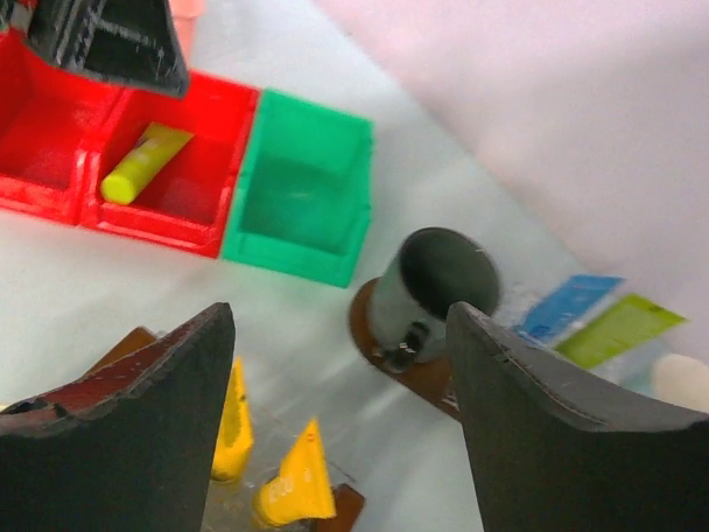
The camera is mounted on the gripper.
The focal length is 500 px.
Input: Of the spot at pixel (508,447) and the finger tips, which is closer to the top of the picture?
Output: The finger tips are nearer the top of the picture than the spot at pixel (508,447).
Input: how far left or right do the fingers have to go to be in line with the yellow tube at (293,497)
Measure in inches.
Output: For the yellow tube at (293,497): 0.9 in to the left.
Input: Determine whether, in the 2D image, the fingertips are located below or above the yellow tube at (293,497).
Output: In the 2D image, the fingertips are above the yellow tube at (293,497).
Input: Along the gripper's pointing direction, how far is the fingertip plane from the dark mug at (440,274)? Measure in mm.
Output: 186 mm forward.
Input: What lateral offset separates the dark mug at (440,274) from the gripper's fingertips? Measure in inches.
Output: 3.5 in to the right, more or less.
